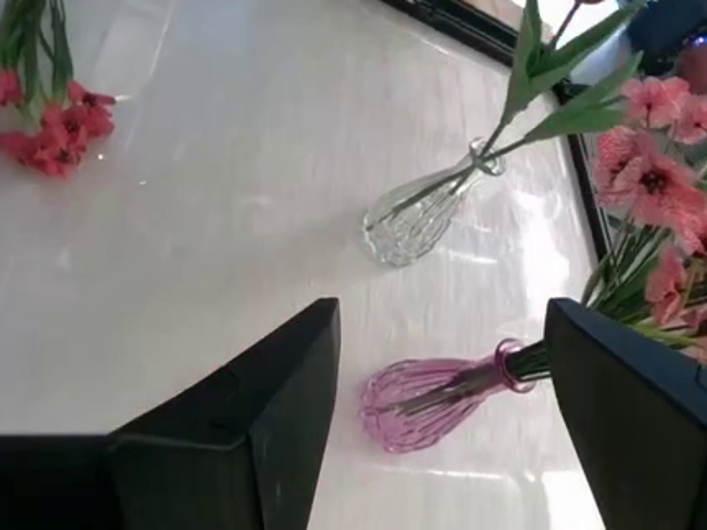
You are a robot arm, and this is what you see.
If a caption for this image read 'the pink vase is on the left, the blossom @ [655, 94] is on the right', would the caption contain an error?
a) no
b) yes
Answer:
a
Sweeping a vertical line from the image's left edge toward its right, would it reach the pink vase before the blossom?
a) yes
b) no
Answer:
a
